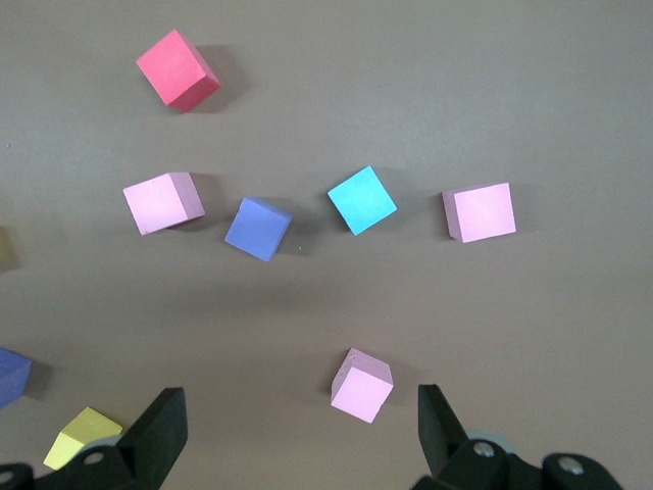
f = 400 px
Query: Which direction should a lid resting on the turquoise cube located at 362,199 be shifted in the image to cover the purple cube located at 257,230 instead, right or left?
Result: left
Query: Does moving the turquoise cube located at 362,199 a short way to the left in the image take it farther from the purple cube located at 257,230?
Result: no
